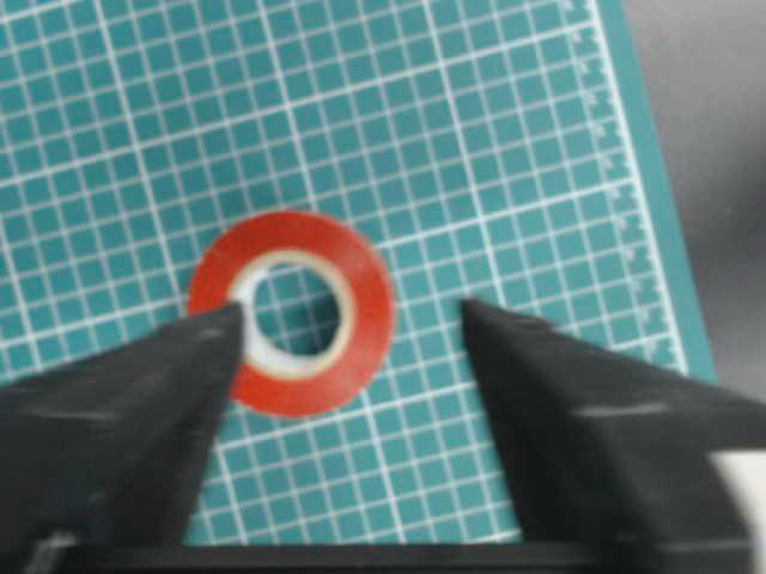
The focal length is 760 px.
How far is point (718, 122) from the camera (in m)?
0.232
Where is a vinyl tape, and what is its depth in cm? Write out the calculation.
Position in the image: (283, 383)
Endpoints: (249, 219), (347, 401)
Size in pixels = sqrt((347 - 249)^2 + (401 - 219)^2) = 207 px
Actual size: about 6.1 cm
Distance from the camera = focal length * actual size / size in pixels = 760 * 6.1 / 207 = 22.4 cm
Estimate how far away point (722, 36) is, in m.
0.230
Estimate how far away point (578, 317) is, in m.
0.235
